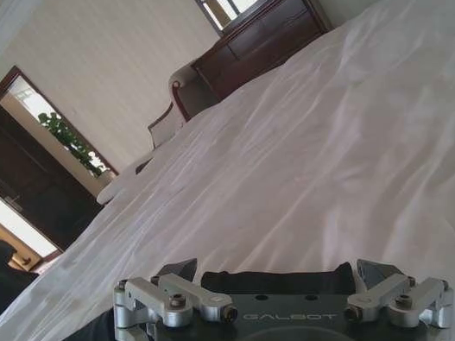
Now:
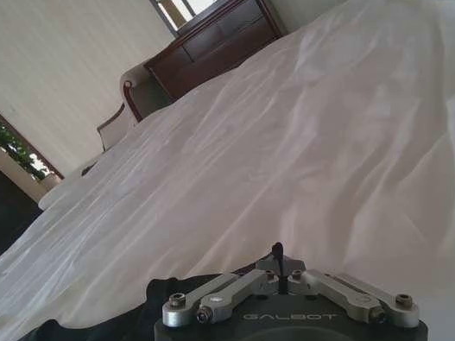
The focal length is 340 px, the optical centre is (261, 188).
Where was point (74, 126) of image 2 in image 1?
[127, 125]
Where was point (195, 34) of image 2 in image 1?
[240, 32]
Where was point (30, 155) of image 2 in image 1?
[89, 153]
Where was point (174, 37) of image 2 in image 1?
[219, 36]
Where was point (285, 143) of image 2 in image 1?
[329, 145]
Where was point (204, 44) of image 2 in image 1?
[248, 42]
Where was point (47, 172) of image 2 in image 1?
[103, 168]
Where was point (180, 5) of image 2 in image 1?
[224, 4]
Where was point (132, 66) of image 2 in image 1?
[180, 66]
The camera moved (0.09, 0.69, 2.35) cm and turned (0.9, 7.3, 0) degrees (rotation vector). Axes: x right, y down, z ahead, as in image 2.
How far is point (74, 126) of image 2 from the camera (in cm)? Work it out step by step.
Same point in image 1: (127, 125)
Lens distortion: small
Without the rotation = (127, 125) rotated by (-0.9, -7.3, 0) degrees = (74, 127)
Parallax in y = 127 - 126 = 1 px, too small to triangulate
Depth ~ 383.3 cm
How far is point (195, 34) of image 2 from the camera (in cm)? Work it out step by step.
Same point in image 1: (240, 32)
Lens distortion: small
Without the rotation = (240, 32) rotated by (-0.9, -7.3, 0) degrees = (196, 36)
Parallax in y = 36 - 34 = 2 px, too small to triangulate
Depth ~ 274.8 cm
